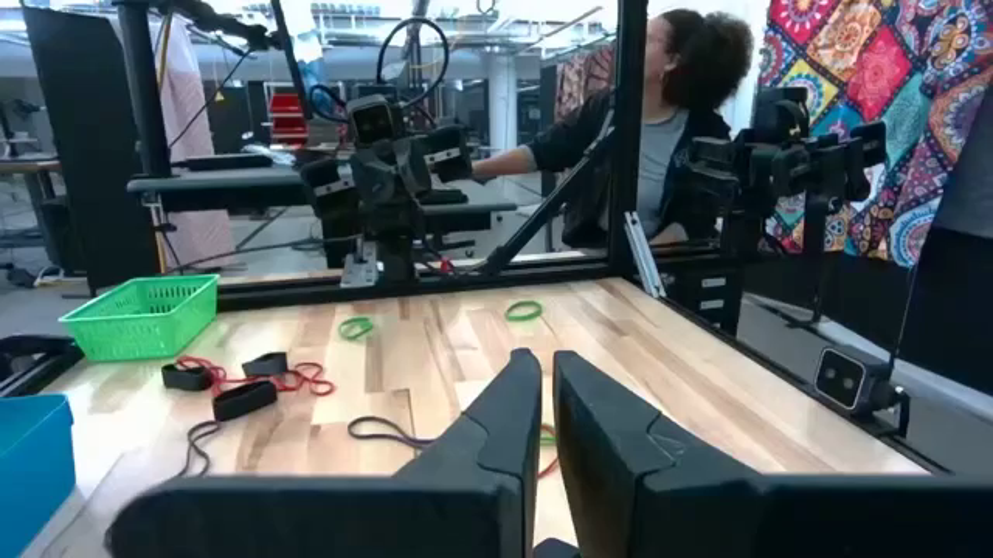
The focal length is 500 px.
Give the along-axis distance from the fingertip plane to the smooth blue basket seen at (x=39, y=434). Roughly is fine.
about 17 cm

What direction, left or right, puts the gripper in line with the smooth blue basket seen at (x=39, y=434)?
left

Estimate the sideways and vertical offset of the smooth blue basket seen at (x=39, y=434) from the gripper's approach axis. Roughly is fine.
31 cm left / 15 cm down

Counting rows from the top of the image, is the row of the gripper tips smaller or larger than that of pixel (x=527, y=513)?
smaller

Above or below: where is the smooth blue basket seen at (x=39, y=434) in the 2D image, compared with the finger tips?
below

